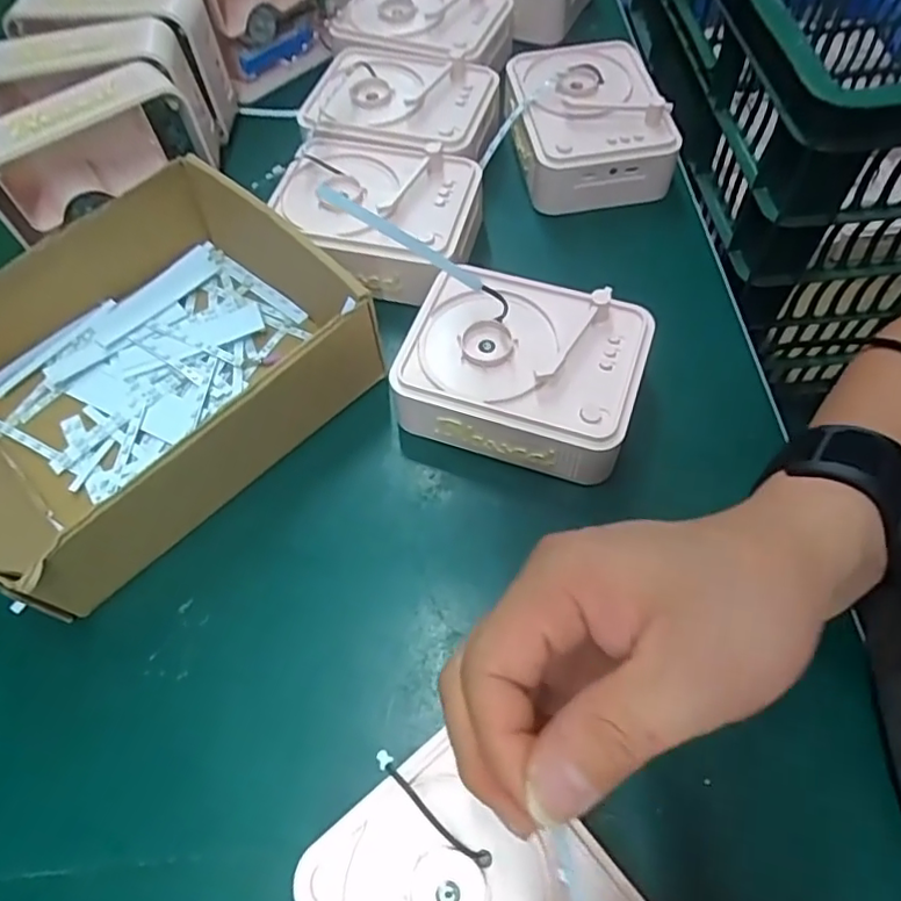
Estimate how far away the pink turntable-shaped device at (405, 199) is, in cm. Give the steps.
Edges: (269, 205), (482, 205)
Real size ≈ 13.9 cm
Size in the image = 482 - 269 = 213 px
Focal length ≈ 650 px
Distance = focal length * real size / size in the image = 650 * 13.9 / 213 = 42.4 cm
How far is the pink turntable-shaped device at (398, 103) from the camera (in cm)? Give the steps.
Edges: (307, 96), (498, 123)
Real size ≈ 14.1 cm
Size in the image = sqrt((498 - 307)^2 + (123 - 96)^2) = 193 px
Distance = focal length * real size / size in the image = 650 * 14.1 / 193 = 47.5 cm
